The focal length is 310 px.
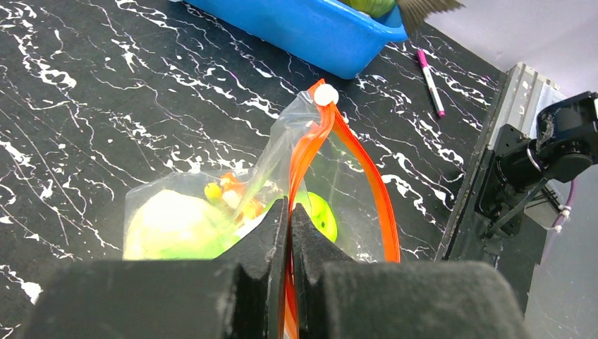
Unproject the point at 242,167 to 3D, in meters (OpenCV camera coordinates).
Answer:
(-0.063, -0.006, 0.383)

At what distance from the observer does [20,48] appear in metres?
0.38

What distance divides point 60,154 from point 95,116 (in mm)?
59

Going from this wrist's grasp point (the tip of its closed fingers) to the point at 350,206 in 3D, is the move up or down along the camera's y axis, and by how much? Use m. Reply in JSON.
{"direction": "down", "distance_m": 0.025}

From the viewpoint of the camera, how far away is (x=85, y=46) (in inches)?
15.80

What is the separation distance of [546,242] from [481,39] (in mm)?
407

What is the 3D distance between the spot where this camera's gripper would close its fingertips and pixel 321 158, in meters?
0.27

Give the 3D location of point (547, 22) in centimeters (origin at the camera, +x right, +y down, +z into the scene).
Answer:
(46.2, -27.3, 54.7)

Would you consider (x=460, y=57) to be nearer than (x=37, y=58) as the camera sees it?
No

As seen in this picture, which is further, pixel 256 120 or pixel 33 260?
pixel 256 120

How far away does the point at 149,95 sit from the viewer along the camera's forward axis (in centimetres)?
39.3

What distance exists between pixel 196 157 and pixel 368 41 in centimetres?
26.6

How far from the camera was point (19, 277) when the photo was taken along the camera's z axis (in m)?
0.28

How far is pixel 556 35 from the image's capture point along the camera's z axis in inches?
21.94

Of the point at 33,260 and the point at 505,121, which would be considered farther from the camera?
the point at 505,121

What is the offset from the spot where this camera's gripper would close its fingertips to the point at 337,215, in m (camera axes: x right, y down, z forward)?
(0.058, 0.035, 0.237)

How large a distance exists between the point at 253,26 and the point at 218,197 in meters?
0.29

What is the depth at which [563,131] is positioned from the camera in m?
0.36

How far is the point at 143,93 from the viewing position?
392mm

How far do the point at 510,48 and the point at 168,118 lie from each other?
2.167ft

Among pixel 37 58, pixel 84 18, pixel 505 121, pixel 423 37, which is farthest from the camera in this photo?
pixel 423 37

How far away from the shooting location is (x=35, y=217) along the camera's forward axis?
305 millimetres

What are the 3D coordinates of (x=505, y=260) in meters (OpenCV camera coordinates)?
(0.292, 0.121, 0.416)

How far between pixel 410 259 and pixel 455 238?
8.1 cm

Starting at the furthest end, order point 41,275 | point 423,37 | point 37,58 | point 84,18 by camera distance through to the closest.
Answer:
point 423,37 → point 84,18 → point 37,58 → point 41,275

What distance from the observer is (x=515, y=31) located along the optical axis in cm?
58.1

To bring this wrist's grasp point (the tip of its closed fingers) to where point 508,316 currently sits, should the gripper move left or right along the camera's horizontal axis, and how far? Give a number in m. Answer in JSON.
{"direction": "right", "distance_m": 0.023}
